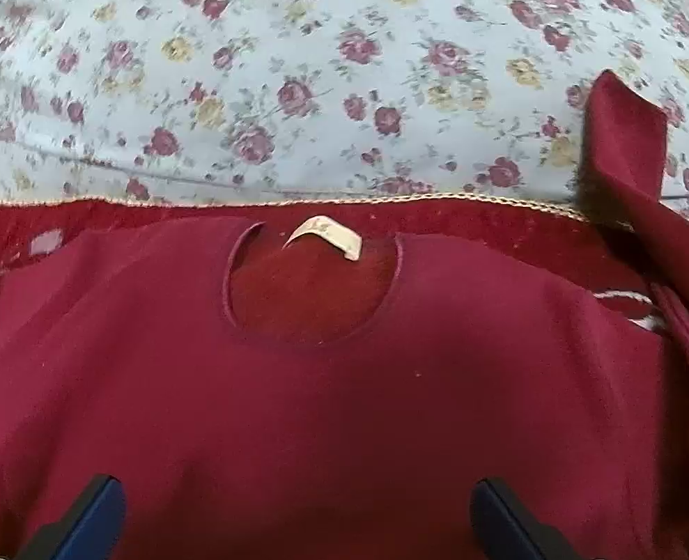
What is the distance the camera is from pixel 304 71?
28.4cm

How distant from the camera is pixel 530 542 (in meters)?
0.075

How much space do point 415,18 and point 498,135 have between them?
4.05 inches

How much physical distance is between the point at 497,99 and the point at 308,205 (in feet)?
0.523

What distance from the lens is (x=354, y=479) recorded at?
13.9 centimetres

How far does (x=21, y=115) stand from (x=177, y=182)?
190 millimetres

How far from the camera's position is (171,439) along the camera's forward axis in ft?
0.496

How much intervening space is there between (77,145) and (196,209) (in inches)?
5.29

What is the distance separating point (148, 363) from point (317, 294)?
0.289 ft

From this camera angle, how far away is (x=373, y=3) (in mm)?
266

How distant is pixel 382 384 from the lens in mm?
170

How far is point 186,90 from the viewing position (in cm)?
29.3

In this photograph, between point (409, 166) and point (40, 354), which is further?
point (409, 166)

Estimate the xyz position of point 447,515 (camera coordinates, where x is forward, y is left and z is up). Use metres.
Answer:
(0.125, -0.037, -0.077)

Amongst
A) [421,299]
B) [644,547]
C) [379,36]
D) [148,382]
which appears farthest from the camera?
[379,36]

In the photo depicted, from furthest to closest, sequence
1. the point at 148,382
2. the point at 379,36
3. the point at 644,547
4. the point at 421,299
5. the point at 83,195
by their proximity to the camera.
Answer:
the point at 83,195 → the point at 379,36 → the point at 421,299 → the point at 148,382 → the point at 644,547

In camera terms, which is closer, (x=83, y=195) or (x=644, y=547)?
(x=644, y=547)

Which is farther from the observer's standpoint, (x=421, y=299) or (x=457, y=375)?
(x=421, y=299)

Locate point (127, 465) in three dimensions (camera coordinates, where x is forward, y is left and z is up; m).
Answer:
(0.141, 0.085, -0.071)

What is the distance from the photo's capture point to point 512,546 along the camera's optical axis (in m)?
0.081

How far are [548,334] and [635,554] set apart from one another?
10.7 cm

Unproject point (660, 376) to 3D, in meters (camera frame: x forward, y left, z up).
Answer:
(0.165, -0.158, -0.038)

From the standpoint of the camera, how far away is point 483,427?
15.2cm
